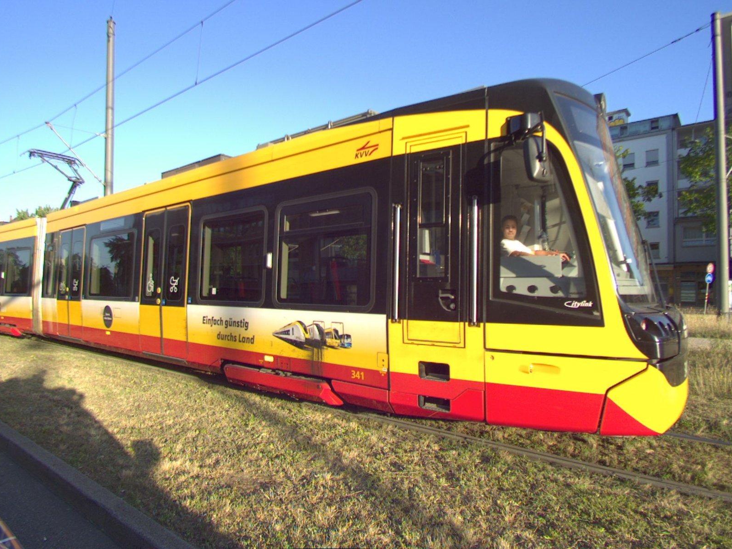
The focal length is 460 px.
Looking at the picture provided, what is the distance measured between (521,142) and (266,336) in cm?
356

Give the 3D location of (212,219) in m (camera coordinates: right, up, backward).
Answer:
(-2.21, 0.77, -6.45)

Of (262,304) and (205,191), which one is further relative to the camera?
(205,191)

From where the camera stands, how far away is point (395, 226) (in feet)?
14.8

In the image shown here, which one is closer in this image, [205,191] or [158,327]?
[205,191]

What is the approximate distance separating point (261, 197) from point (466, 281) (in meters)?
2.96

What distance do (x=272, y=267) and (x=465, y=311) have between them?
8.85ft

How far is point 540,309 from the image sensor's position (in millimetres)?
3888

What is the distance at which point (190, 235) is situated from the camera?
6748 mm

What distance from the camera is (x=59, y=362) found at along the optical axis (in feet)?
26.7

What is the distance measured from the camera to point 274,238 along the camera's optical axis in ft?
18.2

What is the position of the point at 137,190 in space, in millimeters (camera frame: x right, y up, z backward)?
(-4081, 1466, -7850)

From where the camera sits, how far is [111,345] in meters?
8.25

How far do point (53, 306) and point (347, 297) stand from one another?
882 cm

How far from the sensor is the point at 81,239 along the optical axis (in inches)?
367

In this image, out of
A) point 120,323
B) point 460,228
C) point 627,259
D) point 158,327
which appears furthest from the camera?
point 120,323

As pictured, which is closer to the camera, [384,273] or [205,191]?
[384,273]

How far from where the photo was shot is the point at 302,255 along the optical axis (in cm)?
864

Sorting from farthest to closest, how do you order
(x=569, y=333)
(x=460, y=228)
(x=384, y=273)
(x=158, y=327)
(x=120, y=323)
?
(x=120, y=323) > (x=158, y=327) > (x=384, y=273) > (x=460, y=228) > (x=569, y=333)

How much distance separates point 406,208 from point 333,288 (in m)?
1.26

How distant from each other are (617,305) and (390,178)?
2255 mm

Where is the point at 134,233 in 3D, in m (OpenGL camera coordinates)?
(-4.12, 0.71, -7.85)

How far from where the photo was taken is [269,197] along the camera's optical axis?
19.0 ft
